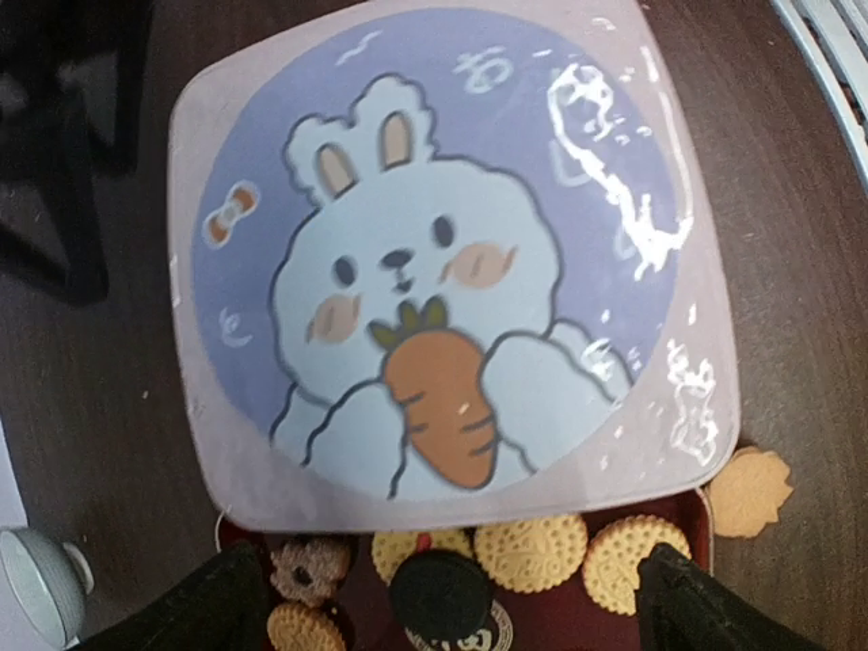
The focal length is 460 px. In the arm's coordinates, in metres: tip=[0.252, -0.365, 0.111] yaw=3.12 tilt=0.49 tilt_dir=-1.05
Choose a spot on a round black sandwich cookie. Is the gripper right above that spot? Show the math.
Round black sandwich cookie: at (441, 593)
Where the gripper would land: (482, 517)
Offset right in the image ≈ -0.024 m
Offset up in the image ≈ -0.056 m
Image right, in the arm's axes = (cos(yaw), sin(yaw)) = (cos(3.12), sin(3.12)) = (-1.000, 0.022)
Image up, in the arm's axes = (-sin(yaw), cos(yaw)) = (-0.022, -1.000)
Move = offset right × image right + offset up × image up = -0.024 × (-1.000, 0.022) + (-0.056) × (-0.022, -1.000) = (0.025, 0.055) m
Target = tip + move = (0.252, -0.365) + (0.025, 0.055) = (0.277, -0.310) m
Length of the move = √(0.025² + 0.055²) = 0.060 m
Lined up (within 0.02 m)? 0.060 ≥ 0.02, so no
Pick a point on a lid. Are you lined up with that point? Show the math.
Lid: at (450, 290)
Where the gripper would land: (482, 517)
Offset right in the image ≈ -0.008 m
Offset up in the image ≈ 0.067 m
Image right, in the arm's axes = (cos(yaw), sin(yaw)) = (cos(3.12), sin(3.12)) = (-1.000, 0.022)
Image up, in the arm's axes = (-sin(yaw), cos(yaw)) = (-0.022, -1.000)
Move = offset right × image right + offset up × image up = -0.008 × (-1.000, 0.022) + 0.067 × (-0.022, -1.000) = (0.007, -0.067) m
Target = tip + move = (0.252, -0.365) + (0.007, -0.067) = (0.259, -0.432) m
Length of the move = √(0.007² + (-0.067)²) = 0.067 m
Lined up (within 0.02 m)? 0.067 ≥ 0.02, so no
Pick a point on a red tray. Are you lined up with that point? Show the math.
Red tray: at (552, 620)
Where the gripper would land: (482, 517)
Offset right in the image ≈ 0.024 m
Offset up in the image ≈ -0.079 m
Image right, in the arm's axes = (cos(yaw), sin(yaw)) = (cos(3.12), sin(3.12)) = (-1.000, 0.022)
Image up, in the arm's axes = (-sin(yaw), cos(yaw)) = (-0.022, -1.000)
Move = offset right × image right + offset up × image up = 0.024 × (-1.000, 0.022) + (-0.079) × (-0.022, -1.000) = (-0.022, 0.080) m
Target = tip + move = (0.252, -0.365) + (-0.022, 0.080) = (0.230, -0.285) m
Length of the move = √((-0.022)² + 0.080²) = 0.083 m
Lined up (within 0.02 m)? 0.083 ≥ 0.02, so no
